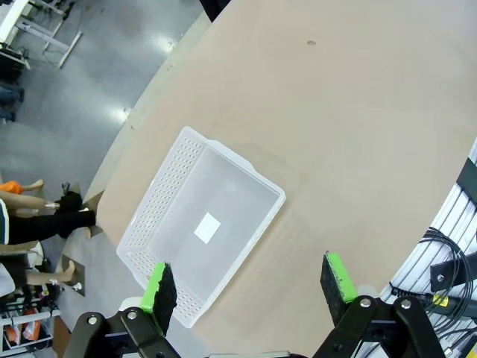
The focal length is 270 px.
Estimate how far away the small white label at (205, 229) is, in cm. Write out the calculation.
Actual span ≈ 5.0 cm
Endpoints: (199, 238), (214, 217)
Span in pixels = √((214 − 199)² + (238 − 217)²) = 26 px
Distance = focal length × actual span / span in pixels = 270 × 5.0 / 26 = 51.9 cm
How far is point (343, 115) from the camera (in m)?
0.427
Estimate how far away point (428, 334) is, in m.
0.066
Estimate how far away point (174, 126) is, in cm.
55.1
